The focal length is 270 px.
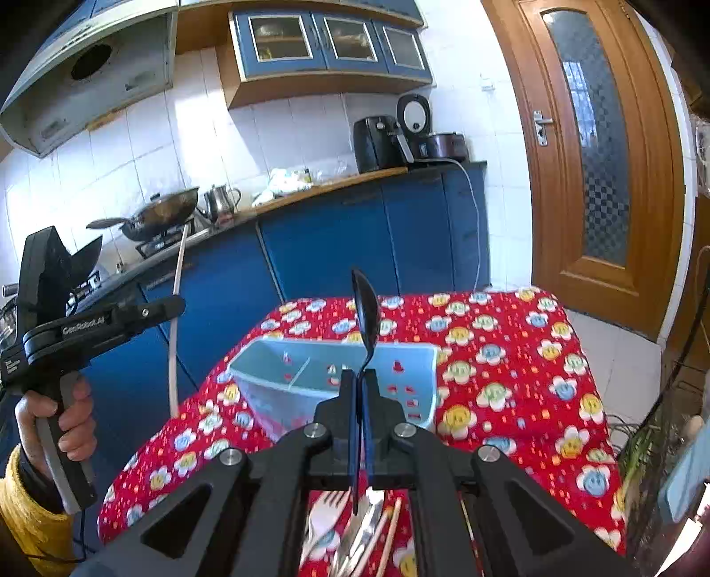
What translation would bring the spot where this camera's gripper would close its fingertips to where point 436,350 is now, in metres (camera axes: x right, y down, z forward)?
(0.063, -0.003, 0.079)

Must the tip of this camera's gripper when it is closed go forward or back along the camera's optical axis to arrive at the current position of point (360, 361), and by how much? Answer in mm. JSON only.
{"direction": "forward", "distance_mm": 120}

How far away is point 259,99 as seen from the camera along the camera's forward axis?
0.931 metres

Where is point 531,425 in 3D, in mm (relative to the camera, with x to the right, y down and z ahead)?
(179, 119, 217)

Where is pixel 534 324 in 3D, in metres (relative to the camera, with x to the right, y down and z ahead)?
(0.268, 0.024, 0.346)

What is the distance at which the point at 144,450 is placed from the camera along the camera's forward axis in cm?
27.4

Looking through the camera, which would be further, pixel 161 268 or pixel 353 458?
pixel 161 268

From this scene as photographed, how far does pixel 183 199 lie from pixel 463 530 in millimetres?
967

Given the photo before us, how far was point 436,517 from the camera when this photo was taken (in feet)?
0.147

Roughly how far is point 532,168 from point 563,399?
4.208 ft

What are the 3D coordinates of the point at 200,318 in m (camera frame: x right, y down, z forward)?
(-0.445, 0.028, 0.691)

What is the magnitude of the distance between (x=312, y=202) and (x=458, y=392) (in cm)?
70.7

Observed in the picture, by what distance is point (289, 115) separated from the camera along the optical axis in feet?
3.539

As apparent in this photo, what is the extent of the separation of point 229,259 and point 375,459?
2.446 feet

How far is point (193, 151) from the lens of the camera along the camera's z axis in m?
0.895

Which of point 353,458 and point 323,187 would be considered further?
point 323,187

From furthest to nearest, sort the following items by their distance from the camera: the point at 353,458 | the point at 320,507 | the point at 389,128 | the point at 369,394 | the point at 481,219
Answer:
the point at 481,219, the point at 389,128, the point at 320,507, the point at 369,394, the point at 353,458

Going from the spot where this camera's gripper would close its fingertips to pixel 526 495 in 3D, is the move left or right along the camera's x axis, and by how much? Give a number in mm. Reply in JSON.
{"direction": "right", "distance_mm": 42}

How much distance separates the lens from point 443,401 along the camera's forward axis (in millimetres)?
278

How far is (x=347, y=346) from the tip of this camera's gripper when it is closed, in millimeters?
118

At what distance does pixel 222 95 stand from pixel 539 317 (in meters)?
1.444

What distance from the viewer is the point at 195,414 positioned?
1.115 ft

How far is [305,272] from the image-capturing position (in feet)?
2.791

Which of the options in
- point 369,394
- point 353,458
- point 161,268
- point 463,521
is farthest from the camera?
point 161,268

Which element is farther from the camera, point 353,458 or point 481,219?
point 481,219

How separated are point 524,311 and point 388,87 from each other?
4.919 ft

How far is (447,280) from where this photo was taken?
131.1 cm
